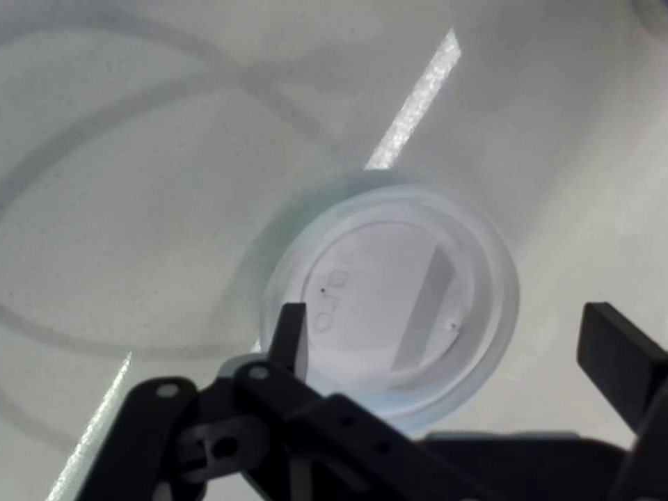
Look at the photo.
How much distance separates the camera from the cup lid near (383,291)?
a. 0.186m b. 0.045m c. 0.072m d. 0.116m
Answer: a.
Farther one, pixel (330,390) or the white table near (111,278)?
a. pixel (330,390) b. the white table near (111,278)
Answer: a.
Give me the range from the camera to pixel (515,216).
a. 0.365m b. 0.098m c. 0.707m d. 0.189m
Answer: d.
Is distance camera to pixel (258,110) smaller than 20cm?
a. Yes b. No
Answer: a.
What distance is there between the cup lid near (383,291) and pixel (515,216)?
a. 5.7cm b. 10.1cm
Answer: a.
